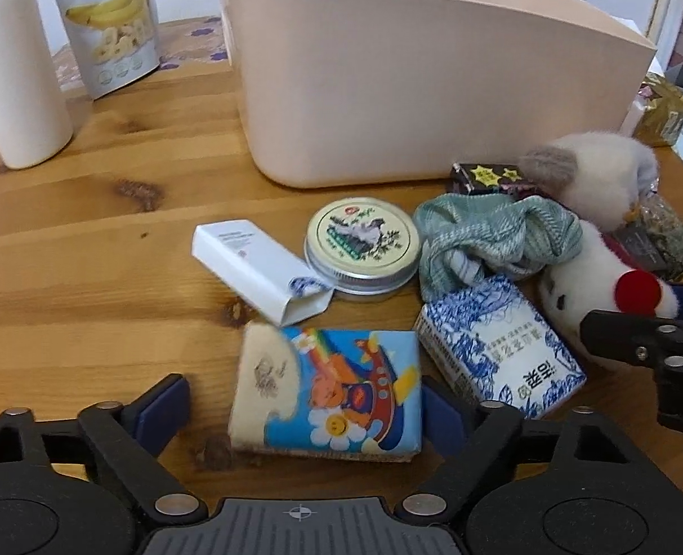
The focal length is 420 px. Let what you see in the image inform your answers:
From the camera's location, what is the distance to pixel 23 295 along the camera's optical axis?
17.4cm

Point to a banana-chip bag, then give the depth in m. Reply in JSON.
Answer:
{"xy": [106, 8], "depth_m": 0.269}

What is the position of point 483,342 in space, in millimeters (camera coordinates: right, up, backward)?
(55, -25, -154)

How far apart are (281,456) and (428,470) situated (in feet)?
0.180

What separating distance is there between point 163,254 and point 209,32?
1.207ft

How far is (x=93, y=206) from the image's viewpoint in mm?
218

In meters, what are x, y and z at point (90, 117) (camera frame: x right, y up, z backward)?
(-0.207, 0.137, -0.289)

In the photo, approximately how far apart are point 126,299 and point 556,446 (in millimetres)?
181

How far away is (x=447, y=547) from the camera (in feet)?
0.167

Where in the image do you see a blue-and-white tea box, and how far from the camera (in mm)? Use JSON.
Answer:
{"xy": [500, 353], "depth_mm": 152}

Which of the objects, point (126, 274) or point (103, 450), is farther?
point (126, 274)

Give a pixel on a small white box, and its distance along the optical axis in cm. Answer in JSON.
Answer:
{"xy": [258, 267], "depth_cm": 16.3}

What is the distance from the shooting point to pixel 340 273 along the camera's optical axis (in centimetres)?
17.4

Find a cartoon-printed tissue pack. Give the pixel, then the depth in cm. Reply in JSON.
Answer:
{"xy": [331, 392], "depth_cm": 13.7}

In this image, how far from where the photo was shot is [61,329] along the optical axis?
0.165 m

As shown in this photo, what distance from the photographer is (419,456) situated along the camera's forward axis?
14.6cm

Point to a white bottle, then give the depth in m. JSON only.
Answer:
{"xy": [10, 53], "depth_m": 0.178}

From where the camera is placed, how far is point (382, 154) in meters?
0.216

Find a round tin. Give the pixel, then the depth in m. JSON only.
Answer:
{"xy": [362, 242], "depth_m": 0.185}

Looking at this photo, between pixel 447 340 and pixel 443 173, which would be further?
pixel 443 173

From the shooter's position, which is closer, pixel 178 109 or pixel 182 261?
pixel 182 261

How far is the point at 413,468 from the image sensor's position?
143 millimetres

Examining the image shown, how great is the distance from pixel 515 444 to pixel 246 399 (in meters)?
0.086
